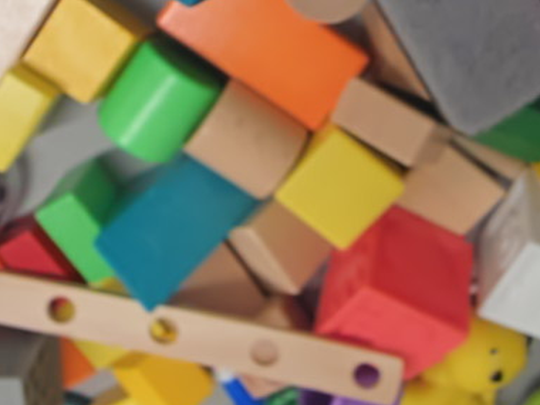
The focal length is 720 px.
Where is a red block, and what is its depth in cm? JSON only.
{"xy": [395, 296], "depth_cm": 32.0}
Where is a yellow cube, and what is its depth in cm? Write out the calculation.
Pixel: (341, 188)
Edges: (314, 228), (369, 148)
Size in the image = √((369 - 314)² + (228 - 148)²) = 97 px
Actual size ≈ 4.7 cm
Distance = focal length × actual size / size in the image = 720 × 4.7 / 97 = 34.9 cm
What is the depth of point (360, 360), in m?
0.341
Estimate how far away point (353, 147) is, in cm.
32.5
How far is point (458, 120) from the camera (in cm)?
27.6
